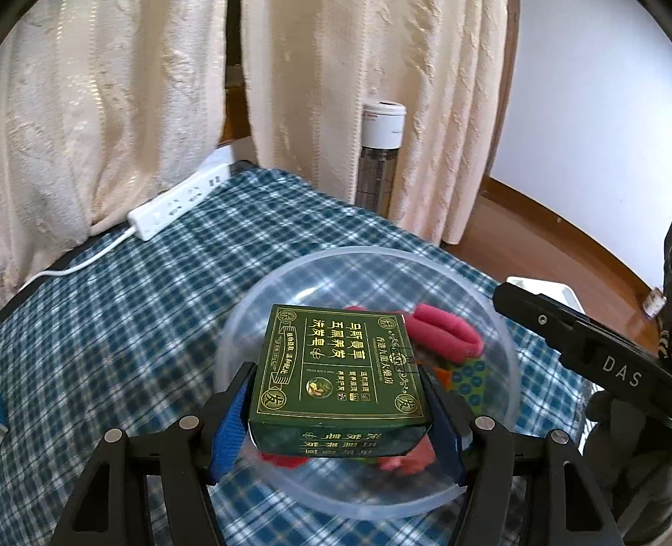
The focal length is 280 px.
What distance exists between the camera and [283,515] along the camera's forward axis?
125 mm

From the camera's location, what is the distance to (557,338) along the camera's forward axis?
100 millimetres

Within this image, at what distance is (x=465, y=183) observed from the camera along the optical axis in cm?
121.0

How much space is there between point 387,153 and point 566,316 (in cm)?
56.7

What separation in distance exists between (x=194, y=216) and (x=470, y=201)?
1339 millimetres

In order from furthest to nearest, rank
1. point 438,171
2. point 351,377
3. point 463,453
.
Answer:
point 438,171 > point 351,377 > point 463,453

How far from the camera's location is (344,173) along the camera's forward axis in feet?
1.783

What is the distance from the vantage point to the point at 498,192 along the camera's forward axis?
2.143 metres

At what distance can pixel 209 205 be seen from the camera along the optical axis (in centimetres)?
39.9

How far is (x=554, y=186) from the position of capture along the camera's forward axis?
1.734 m

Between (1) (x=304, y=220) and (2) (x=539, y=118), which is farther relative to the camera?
(2) (x=539, y=118)

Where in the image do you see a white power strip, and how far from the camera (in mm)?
(176, 204), 362 mm

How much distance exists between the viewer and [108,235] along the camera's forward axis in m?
0.341

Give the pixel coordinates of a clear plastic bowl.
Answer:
(263,299)

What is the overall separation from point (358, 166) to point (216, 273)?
42.2 cm

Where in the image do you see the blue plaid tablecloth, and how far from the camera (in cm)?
(131, 303), 24.8 cm

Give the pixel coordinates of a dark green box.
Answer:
[340,371]

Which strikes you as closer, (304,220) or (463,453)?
(463,453)

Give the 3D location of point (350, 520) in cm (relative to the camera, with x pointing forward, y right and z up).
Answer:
(12.4, 1.0, -15.5)

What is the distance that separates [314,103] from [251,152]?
0.167 m

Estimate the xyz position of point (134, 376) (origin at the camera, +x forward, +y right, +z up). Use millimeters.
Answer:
(188, -180, -89)
